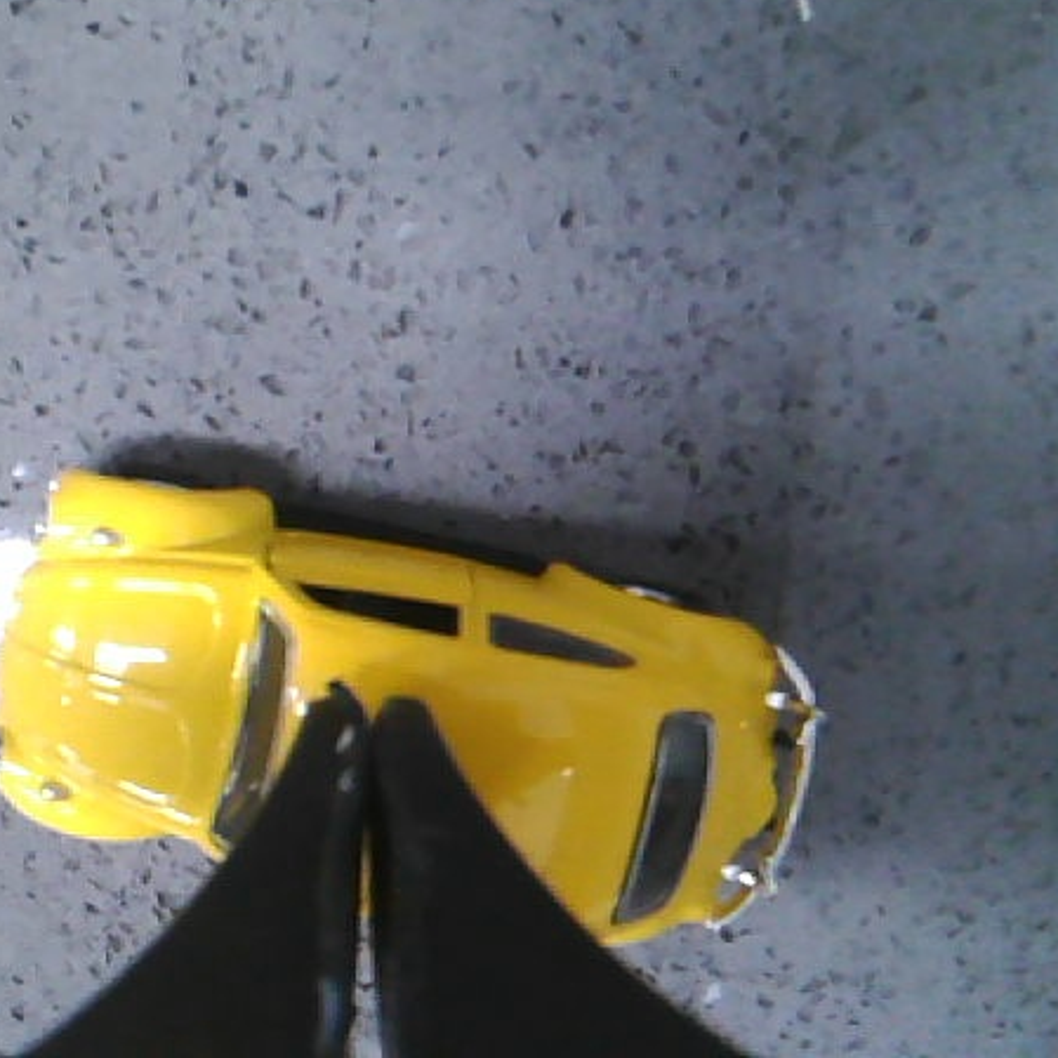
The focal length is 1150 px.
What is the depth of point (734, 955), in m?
0.171
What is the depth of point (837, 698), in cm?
16.7
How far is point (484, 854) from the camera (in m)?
0.084
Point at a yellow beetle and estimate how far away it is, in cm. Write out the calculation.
Pixel: (627, 729)
Opposite edges: (7, 630), (804, 791)
Apparent span = √((804 − 7)² + (791 − 630)²) = 813 px
True span ≈ 10.5 cm
Distance = focal length × true span / apparent span = 1150 × 10.5 / 813 = 14.9 cm
